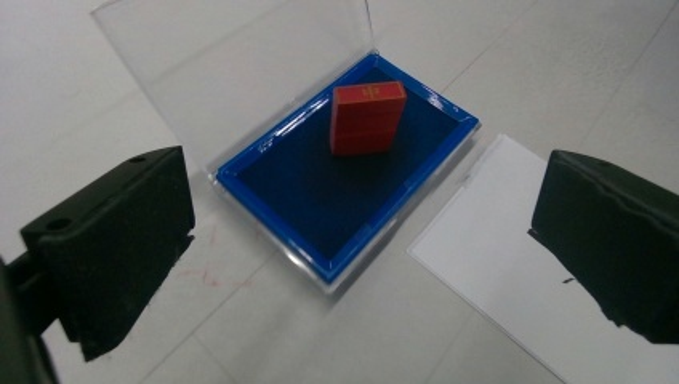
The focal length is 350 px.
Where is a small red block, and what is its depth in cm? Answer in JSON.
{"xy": [365, 117], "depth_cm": 16.4}
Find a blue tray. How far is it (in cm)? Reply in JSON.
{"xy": [337, 210], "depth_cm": 17.5}
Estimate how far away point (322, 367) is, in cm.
15.3
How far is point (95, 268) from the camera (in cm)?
5.9
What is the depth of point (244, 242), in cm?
17.9
